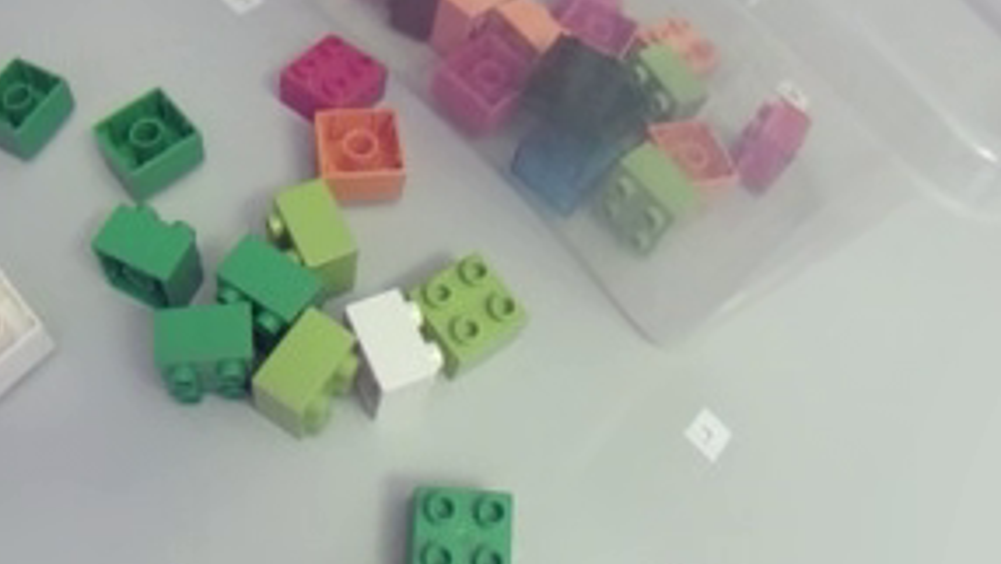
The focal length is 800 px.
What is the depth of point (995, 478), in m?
0.313
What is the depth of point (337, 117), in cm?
29.0
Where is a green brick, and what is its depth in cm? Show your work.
Pixel: (463, 520)
Opposite edges: (411, 537), (509, 537)
Apparent span = 509 − 411 = 98 px
Real span ≈ 3.1 cm
Depth = focal length × real span ÷ apparent span = 800 × 3.1 ÷ 98 = 25.3 cm
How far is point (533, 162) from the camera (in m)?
0.288
